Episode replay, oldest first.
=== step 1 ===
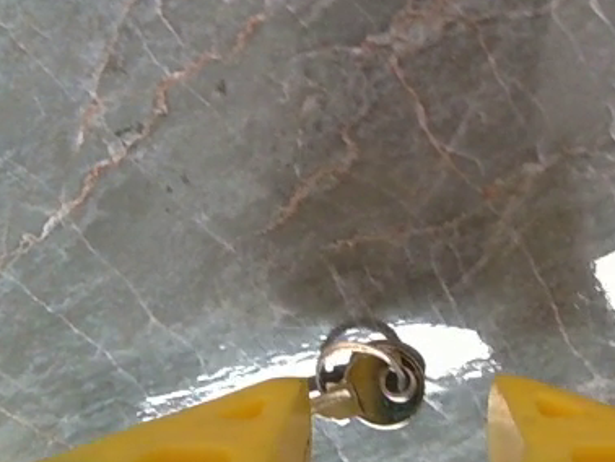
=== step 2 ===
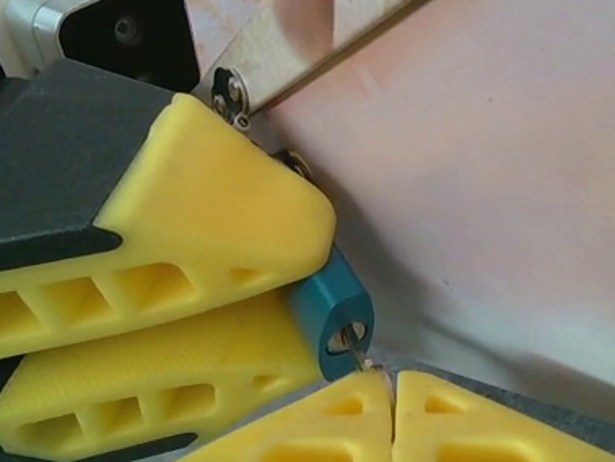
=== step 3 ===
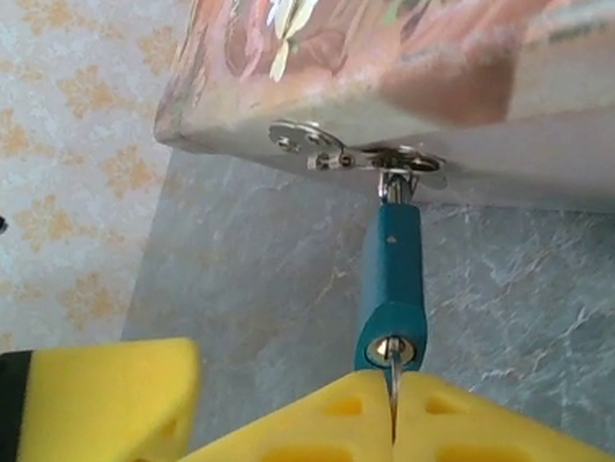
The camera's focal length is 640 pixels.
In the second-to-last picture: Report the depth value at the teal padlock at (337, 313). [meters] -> 0.112
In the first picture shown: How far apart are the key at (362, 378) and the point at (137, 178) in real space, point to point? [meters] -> 0.050
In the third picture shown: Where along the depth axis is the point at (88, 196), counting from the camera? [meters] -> 0.707
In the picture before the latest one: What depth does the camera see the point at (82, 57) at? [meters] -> 0.171
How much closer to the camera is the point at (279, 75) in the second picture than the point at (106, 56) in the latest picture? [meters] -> 0.599
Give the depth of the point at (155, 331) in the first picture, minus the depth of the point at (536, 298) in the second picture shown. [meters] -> 0.029
